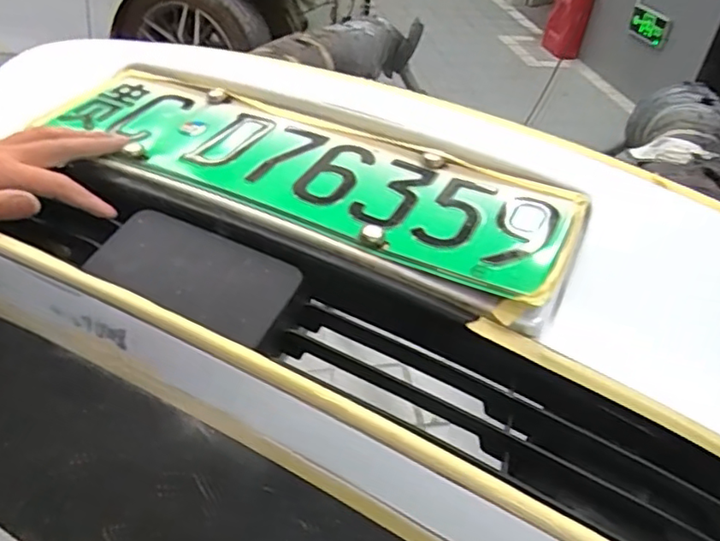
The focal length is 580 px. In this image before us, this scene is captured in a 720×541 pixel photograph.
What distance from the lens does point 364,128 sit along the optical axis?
20.61 inches

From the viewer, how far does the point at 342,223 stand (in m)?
0.434

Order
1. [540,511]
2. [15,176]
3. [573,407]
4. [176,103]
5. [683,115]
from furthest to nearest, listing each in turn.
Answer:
[683,115], [176,103], [15,176], [573,407], [540,511]

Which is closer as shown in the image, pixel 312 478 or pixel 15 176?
pixel 312 478

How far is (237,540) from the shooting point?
0.401 m

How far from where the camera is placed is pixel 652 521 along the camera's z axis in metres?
0.350

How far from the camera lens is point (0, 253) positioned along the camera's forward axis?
16.27 inches

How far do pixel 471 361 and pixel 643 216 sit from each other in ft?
0.648

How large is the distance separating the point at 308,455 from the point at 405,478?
0.060m

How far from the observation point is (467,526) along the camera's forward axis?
31.3 cm

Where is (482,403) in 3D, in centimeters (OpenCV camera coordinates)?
(8.4, 9.1, 40.1)

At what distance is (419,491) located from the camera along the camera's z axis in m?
0.319

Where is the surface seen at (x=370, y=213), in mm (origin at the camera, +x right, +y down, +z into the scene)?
(8, -44, 449)

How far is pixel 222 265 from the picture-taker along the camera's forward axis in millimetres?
434

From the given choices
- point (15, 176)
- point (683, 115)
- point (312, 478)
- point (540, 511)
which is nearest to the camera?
point (540, 511)

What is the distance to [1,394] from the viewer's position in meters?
0.479

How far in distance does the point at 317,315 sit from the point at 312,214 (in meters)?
0.078

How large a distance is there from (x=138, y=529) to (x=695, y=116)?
914 millimetres

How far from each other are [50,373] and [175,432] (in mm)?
122

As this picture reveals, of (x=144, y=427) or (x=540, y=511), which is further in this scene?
(x=144, y=427)

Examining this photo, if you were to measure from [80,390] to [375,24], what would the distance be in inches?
37.48

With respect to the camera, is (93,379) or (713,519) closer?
(713,519)

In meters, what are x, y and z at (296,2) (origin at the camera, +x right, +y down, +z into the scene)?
(-0.271, -1.139, 2.488)
